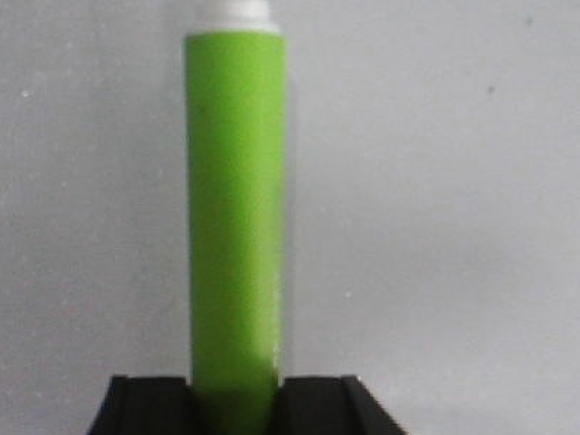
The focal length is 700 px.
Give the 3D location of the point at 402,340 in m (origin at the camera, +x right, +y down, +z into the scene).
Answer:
(0.020, 0.022, 0.127)

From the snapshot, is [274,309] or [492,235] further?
[492,235]

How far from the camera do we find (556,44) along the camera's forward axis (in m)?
0.124

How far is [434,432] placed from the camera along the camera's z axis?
13.1 cm

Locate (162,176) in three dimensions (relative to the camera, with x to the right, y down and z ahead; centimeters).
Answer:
(-2.1, -0.7, 11.4)

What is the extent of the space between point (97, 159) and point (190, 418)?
4.4cm

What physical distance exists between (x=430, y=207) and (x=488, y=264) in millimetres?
15

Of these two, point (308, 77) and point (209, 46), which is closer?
point (209, 46)

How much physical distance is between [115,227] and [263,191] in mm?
31

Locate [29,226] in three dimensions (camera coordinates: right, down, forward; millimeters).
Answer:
(-43, 1, 111)

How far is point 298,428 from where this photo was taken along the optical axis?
9.7 cm

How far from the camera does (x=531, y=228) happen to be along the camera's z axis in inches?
5.05

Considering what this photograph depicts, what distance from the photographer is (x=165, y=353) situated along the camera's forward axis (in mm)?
119

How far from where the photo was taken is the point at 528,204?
0.128m

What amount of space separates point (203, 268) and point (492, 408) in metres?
0.066

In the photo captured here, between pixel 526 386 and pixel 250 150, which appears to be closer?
pixel 250 150

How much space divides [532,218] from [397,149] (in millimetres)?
28

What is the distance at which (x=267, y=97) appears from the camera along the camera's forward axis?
0.093 m

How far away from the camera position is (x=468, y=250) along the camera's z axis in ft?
0.416

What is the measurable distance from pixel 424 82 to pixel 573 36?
0.026 metres

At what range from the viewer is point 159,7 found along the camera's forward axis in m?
0.110
